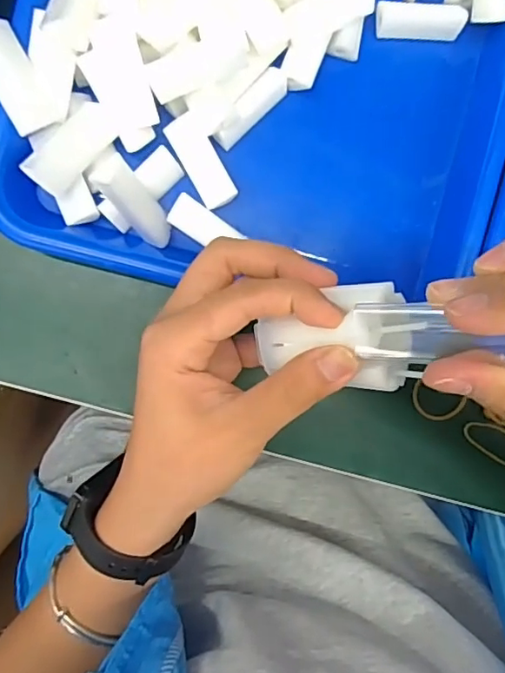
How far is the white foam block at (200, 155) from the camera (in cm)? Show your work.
Edge pixels: (176, 118), (225, 205)
Actual size ≈ 5.0 cm
Size in pixels = √((225 − 176)² + (205 − 118)²) = 100 px
Focal length ≈ 540 px
Distance from the camera = focal length × actual size / size in pixels = 540 × 5.0 / 100 = 27.0 cm
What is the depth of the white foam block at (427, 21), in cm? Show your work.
Edge pixels: (375, 19), (466, 23)
Actual size ≈ 4.9 cm
Size in pixels = √((466 − 375)² + (23 − 19)²) = 91 px
Distance from the camera = focal length × actual size / size in pixels = 540 × 4.9 / 91 = 29.1 cm
